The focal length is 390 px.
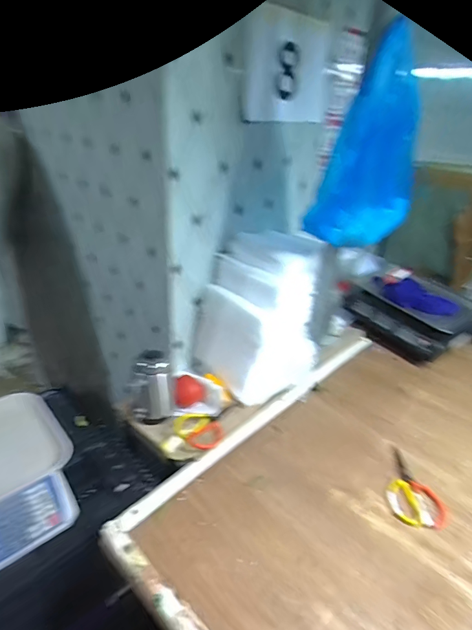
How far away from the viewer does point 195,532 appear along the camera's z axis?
646mm

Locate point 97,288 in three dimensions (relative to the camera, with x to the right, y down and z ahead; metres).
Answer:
(-0.409, -0.079, 1.152)

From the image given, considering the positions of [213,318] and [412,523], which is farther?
[213,318]

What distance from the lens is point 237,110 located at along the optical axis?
84.2 cm

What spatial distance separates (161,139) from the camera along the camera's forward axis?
0.74 metres

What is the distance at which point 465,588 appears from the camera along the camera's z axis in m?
0.60

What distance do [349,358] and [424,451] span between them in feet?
1.00

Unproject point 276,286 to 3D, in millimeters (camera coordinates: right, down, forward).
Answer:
(86, -61, 836)

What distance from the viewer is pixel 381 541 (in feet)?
2.17

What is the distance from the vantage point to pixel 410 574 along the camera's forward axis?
2.039 feet

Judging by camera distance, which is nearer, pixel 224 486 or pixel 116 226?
pixel 224 486

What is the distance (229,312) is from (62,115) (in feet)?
2.19

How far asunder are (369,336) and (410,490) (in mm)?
548

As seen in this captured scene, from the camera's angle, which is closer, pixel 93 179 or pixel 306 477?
pixel 306 477

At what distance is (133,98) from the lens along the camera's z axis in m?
0.77

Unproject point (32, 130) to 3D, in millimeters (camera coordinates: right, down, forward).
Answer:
(-581, -527, 1117)

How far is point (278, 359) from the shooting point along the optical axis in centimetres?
89.5

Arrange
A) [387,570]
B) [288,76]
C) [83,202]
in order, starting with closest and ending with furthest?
[387,570]
[288,76]
[83,202]

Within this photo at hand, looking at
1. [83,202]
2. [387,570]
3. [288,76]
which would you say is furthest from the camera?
[83,202]

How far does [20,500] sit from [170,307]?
0.46m

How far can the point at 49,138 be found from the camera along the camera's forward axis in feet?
3.50

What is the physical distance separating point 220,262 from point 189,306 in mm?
128

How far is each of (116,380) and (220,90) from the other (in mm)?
881
